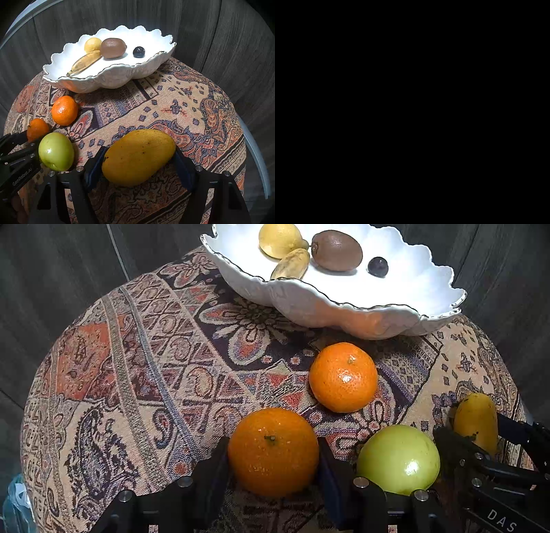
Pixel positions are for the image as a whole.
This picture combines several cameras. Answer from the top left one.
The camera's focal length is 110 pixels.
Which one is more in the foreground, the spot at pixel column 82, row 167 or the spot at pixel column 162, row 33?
the spot at pixel column 82, row 167

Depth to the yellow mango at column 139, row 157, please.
86 mm

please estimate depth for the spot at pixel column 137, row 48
208 mm

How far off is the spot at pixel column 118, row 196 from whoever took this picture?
92 mm

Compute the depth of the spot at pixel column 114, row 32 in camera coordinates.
243 mm

